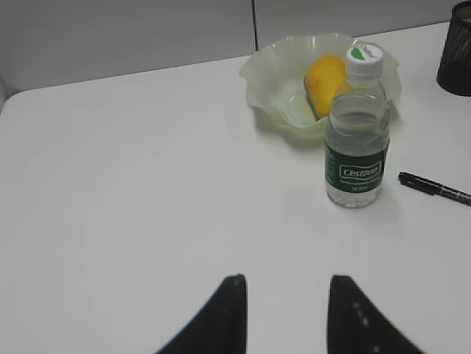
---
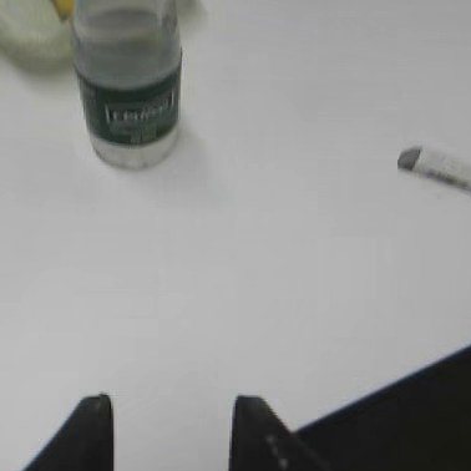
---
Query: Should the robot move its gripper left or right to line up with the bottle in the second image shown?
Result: left
